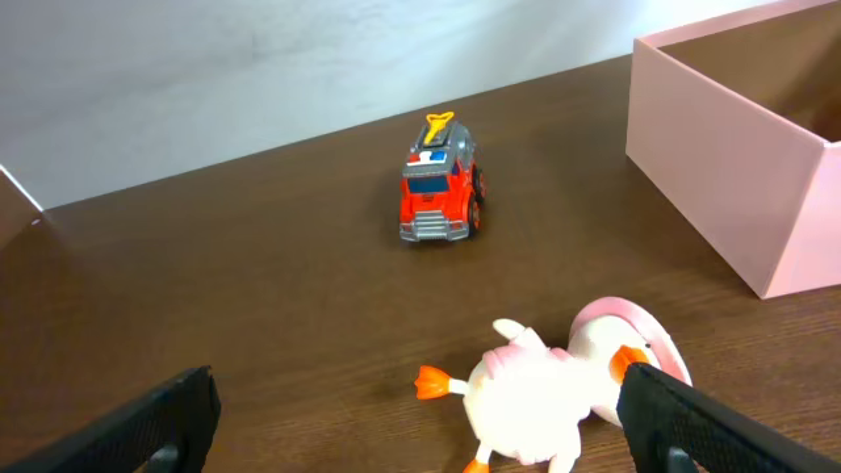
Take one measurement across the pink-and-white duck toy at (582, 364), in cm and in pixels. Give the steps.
Physical span: about 10.1 cm
Opposite edges: (475, 431), (655, 320)
Span in the image = sqrt((655 - 475)^2 + (431 - 320)^2) = 211 px
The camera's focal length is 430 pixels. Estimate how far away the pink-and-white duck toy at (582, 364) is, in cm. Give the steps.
Depth = focal length * physical span / span in the image = 430 * 10.1 / 211 = 20.6 cm
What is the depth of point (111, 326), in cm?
37.8
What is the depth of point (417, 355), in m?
0.276
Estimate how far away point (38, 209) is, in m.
0.642
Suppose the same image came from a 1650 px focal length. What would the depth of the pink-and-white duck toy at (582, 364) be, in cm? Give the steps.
Depth = focal length * physical span / span in the image = 1650 * 10.1 / 211 = 79.0 cm
